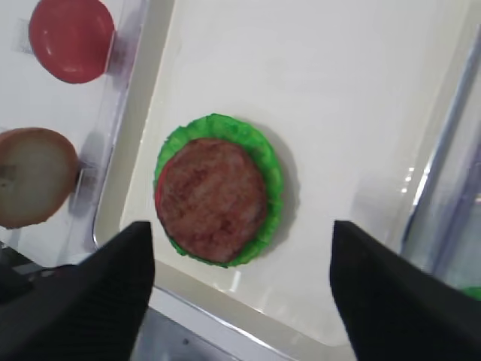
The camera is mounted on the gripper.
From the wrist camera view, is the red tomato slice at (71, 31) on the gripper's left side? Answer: yep
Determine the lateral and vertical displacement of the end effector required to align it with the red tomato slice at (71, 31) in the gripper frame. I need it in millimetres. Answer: left by 142 millimetres, up by 61 millimetres
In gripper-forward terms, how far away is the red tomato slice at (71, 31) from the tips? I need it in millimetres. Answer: 226 millimetres
